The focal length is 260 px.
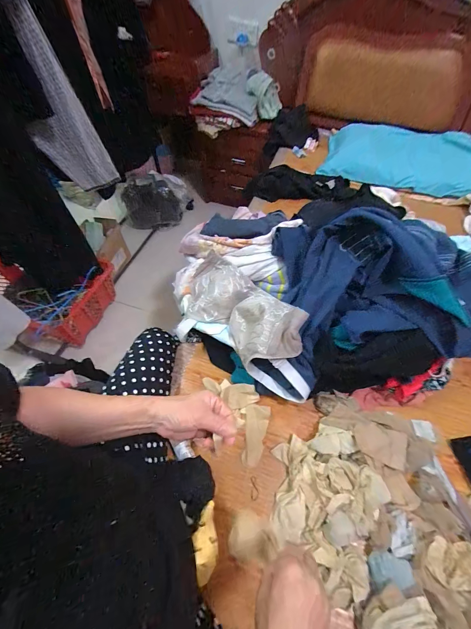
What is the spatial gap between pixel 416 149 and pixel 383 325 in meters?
1.093

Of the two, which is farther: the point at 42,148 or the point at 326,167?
the point at 326,167

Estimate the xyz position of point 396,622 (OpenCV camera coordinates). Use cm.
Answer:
(24.4, 46.4, 39.3)

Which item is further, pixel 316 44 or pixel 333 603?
pixel 316 44

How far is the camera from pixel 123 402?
38.7 centimetres

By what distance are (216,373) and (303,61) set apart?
1609 millimetres

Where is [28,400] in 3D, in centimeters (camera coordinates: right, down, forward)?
(-26.4, 11.1, 35.3)

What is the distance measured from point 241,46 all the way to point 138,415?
73.78 inches

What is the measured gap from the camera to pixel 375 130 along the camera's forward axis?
47.10 inches

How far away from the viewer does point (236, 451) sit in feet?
1.845

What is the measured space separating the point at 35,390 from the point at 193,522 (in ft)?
1.144

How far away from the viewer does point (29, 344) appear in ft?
3.515

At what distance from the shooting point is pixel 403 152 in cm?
113.4

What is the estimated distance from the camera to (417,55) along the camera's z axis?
3.985 ft

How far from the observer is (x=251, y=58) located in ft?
4.346

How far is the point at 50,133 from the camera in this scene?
31.22 inches

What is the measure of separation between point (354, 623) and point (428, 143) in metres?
1.587

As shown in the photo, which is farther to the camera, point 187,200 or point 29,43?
point 187,200

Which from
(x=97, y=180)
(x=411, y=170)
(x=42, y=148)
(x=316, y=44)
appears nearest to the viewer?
(x=42, y=148)

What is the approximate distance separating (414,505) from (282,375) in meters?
0.346

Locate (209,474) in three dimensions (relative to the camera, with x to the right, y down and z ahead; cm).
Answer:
(-4.8, 31.1, 52.1)

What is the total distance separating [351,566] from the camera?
1.433 feet

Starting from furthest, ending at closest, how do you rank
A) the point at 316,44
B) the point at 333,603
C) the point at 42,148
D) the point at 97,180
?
the point at 316,44 > the point at 97,180 > the point at 42,148 > the point at 333,603
